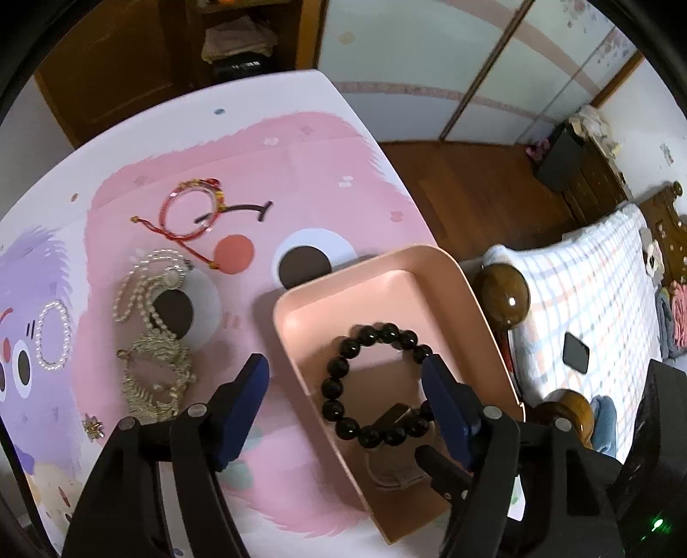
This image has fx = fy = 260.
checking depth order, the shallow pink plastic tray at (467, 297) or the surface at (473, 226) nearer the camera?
the shallow pink plastic tray at (467, 297)
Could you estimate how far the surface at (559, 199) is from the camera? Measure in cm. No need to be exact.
about 141 centimeters
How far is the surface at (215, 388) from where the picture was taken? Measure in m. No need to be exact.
about 0.17 meters
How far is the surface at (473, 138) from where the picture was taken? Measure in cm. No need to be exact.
about 126 centimeters
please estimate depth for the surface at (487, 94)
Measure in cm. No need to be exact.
about 89 centimeters
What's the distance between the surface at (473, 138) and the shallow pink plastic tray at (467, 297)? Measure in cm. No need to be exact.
about 159 centimeters
